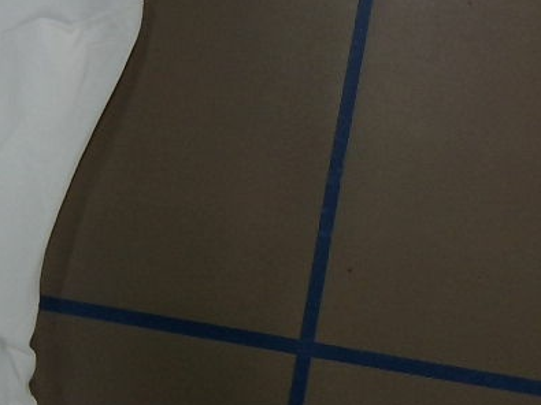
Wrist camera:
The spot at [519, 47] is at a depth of 459 mm.
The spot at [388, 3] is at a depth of 463 mm.
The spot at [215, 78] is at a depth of 453 mm.
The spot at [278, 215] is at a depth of 439 mm.
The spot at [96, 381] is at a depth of 420 mm.
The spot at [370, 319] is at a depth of 429 mm.
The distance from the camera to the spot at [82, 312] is 427 mm.
